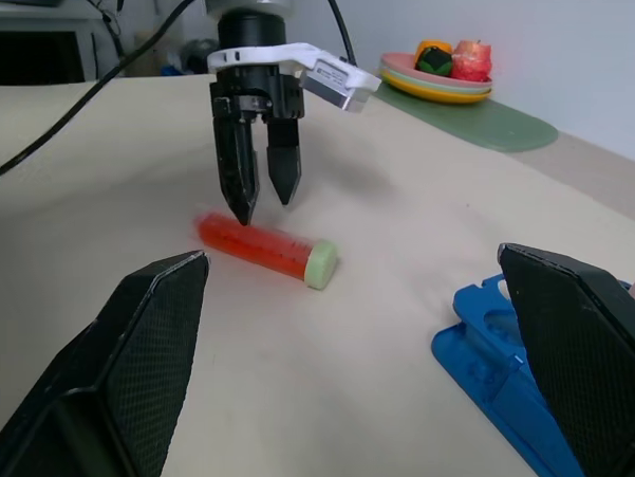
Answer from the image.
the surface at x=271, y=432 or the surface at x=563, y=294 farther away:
surface at x=271, y=432
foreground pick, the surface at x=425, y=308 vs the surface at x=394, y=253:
surface at x=425, y=308
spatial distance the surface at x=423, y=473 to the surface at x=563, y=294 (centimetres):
17
